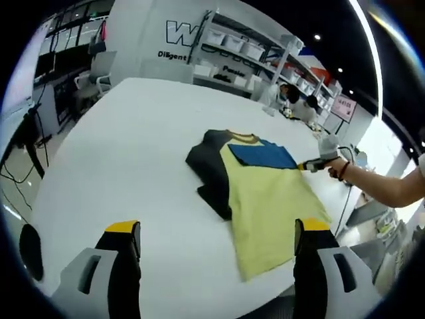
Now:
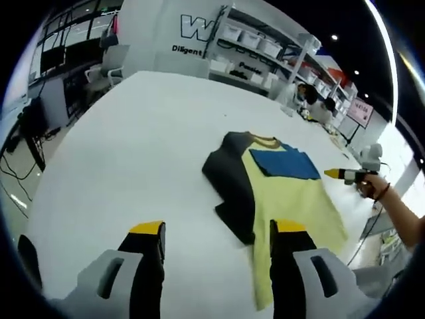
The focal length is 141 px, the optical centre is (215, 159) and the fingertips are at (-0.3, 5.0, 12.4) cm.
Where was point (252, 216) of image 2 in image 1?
[227, 196]
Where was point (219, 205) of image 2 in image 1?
[200, 187]
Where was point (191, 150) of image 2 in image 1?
[176, 146]
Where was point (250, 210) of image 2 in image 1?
[226, 190]
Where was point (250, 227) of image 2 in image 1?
[226, 204]
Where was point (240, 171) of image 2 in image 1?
[217, 162]
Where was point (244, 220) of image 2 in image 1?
[221, 199]
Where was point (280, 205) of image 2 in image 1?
[255, 189]
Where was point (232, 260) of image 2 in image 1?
[213, 235]
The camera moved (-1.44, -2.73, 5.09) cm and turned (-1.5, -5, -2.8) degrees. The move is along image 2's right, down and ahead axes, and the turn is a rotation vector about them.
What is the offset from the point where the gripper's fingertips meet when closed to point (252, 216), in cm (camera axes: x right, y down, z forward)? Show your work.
Match in image 1: (227, 196)
Lens distortion: too large to triangulate
Depth by eye ≈ 20.3 cm
Right of the camera ≈ 5.8 cm
Down from the camera ≈ 9.0 cm
From the fingertips = (right, down, depth) − fingertips = (5.8, 9.0, 20.3) − (-0.3, 5.0, 12.4) = (6.1, 4.0, 7.9) cm
Would the fingertips close on that exact spot? no
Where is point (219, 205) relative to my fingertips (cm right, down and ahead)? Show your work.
Match in image 1: (200, 187)
Lens distortion: too large to triangulate
Depth by eye ≈ 22.1 cm
Right of the camera ≈ 0.5 cm
Down from the camera ≈ 7.5 cm
From the fingertips = (right, down, depth) − fingertips = (0.5, 7.5, 22.1) − (-0.3, 5.0, 12.4) = (0.8, 2.5, 9.7) cm
Would the fingertips close on that exact spot? no
